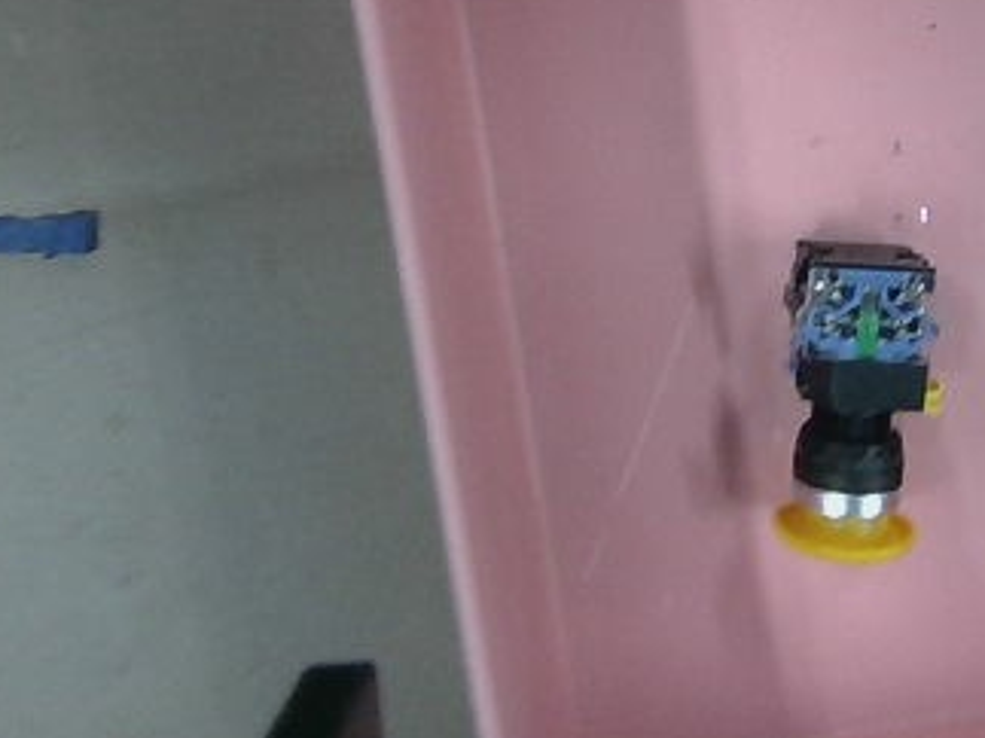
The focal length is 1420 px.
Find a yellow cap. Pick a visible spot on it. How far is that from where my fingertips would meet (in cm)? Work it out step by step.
Where the fingertips would meet: pixel (803, 688), depth ~ 16.0 cm
Yellow cap: pixel (852, 541), depth ~ 36.2 cm
Ahead = object depth - fingertip depth = 36.2 - 16.0 = 20.2 cm
Right of the fingertips ~ 2.8 cm
Down from the fingertips ~ 3.5 cm
Distance = sqrt(ahead**2 + right**2 + down**2) = sqrt(20.2**2 + 2.8**2 + 3.5**2) = 20.7 cm
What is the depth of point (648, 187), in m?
0.373
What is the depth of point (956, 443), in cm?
39.5
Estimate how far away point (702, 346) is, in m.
0.382
